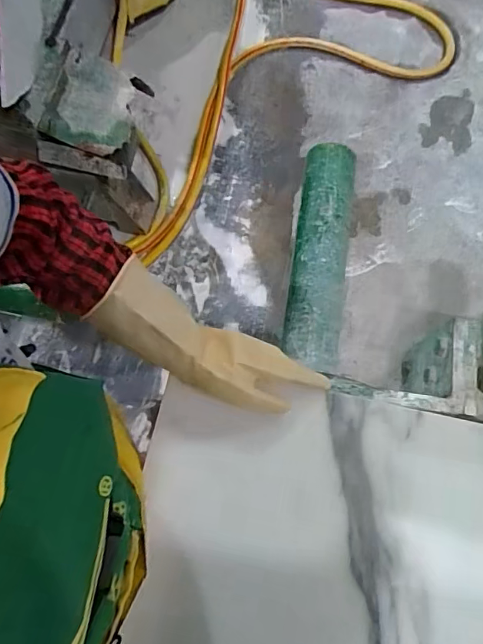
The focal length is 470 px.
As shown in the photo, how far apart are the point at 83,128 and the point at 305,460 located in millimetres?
966

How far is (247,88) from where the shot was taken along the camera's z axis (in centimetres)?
159.5

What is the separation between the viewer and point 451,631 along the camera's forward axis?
47.2 cm

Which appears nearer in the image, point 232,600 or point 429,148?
point 232,600

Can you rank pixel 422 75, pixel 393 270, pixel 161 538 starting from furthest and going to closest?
pixel 422 75
pixel 393 270
pixel 161 538

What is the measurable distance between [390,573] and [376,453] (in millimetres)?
122

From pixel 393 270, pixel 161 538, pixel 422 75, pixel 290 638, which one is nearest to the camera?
pixel 290 638

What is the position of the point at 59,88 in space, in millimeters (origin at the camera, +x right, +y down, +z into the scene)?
(-422, -544, 1122)

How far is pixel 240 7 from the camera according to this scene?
1.696 metres

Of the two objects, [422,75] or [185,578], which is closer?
[185,578]

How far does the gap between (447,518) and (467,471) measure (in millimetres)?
57

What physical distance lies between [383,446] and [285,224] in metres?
1.018

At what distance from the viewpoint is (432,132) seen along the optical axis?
1.532 m

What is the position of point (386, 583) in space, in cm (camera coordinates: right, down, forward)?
(15.3, 27.4, 48.3)

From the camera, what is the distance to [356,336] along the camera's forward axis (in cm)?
137.0

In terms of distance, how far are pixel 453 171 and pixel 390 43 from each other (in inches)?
21.25

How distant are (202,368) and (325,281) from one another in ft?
1.016

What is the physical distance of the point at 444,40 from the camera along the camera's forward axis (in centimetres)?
159.7

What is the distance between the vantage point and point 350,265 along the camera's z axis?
1426 millimetres

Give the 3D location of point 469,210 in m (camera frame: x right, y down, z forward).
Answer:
(0.720, -0.351, 1.451)

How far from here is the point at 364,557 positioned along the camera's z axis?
49.2 centimetres

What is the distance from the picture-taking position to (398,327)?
136.7cm
